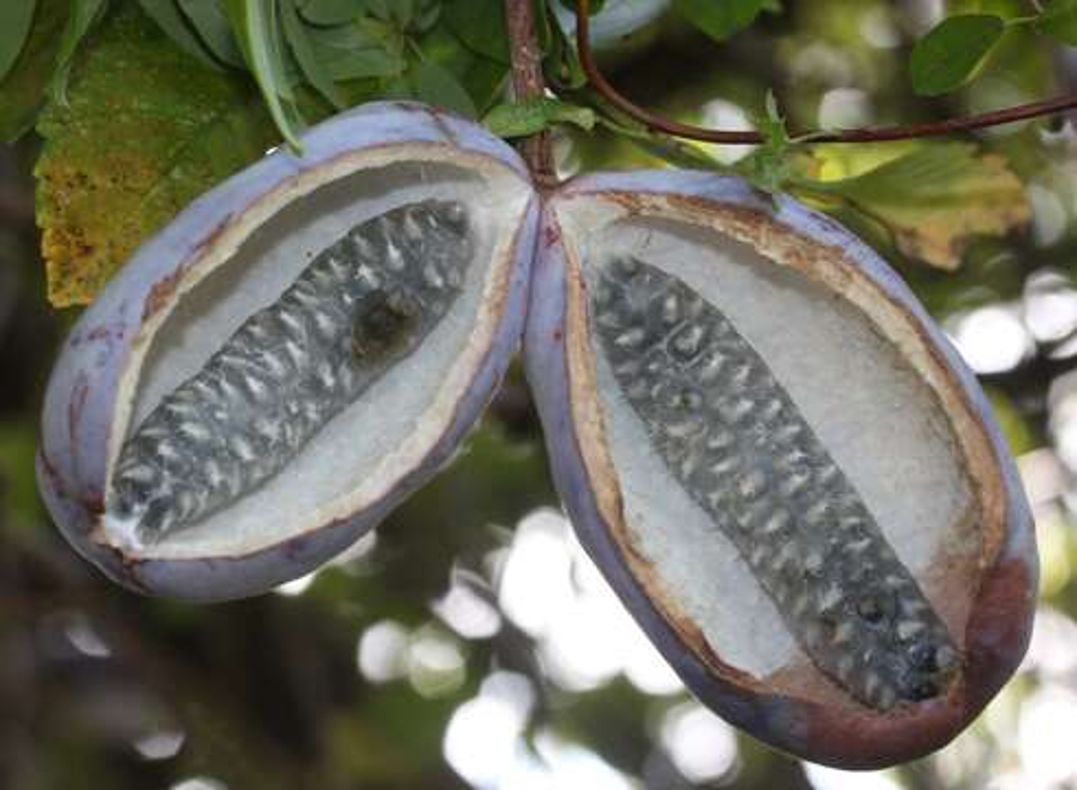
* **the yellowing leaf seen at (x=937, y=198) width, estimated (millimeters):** 19
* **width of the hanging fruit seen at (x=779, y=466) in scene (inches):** 2
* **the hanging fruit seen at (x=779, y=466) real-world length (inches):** 4
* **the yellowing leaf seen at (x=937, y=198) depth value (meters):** 0.52
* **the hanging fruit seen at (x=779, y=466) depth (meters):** 0.44
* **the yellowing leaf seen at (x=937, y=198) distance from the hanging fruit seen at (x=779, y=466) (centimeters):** 10
